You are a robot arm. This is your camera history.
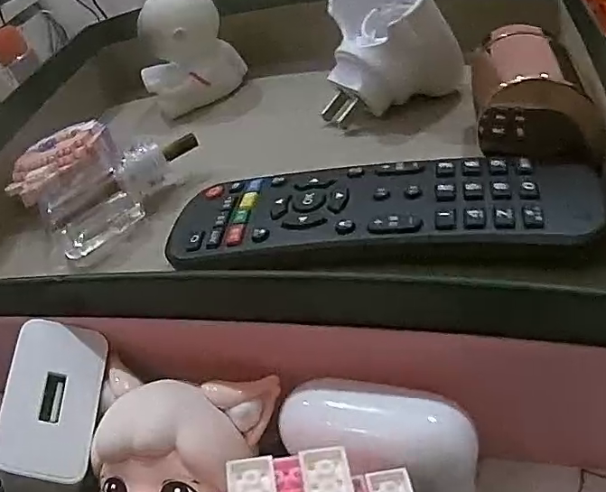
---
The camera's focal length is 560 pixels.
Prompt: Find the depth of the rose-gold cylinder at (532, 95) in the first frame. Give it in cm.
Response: 17.2

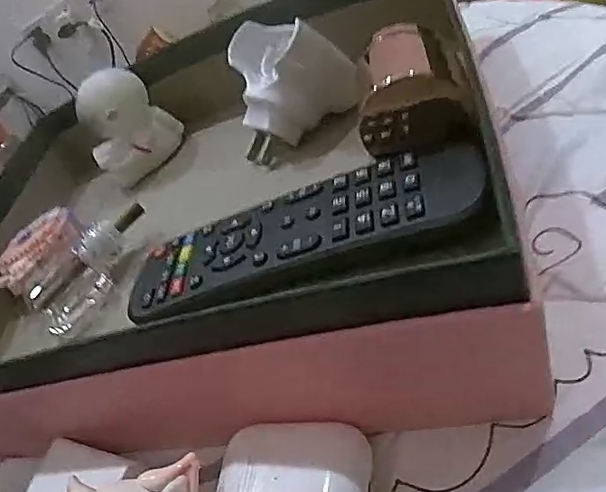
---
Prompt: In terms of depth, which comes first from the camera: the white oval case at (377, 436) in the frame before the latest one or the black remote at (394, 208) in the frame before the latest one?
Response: white oval case

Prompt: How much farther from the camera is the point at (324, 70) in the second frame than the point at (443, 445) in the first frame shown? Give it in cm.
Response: 15.8

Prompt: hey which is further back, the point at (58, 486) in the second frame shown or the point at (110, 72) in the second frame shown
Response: point at (110, 72) in the second frame shown

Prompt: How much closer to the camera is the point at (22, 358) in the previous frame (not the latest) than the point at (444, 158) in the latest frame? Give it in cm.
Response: 7.3

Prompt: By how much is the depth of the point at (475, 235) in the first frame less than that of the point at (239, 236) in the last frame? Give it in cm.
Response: 5.5

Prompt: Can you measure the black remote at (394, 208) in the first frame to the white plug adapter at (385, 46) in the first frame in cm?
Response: 8.7

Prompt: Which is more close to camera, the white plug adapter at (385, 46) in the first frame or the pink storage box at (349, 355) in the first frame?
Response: pink storage box

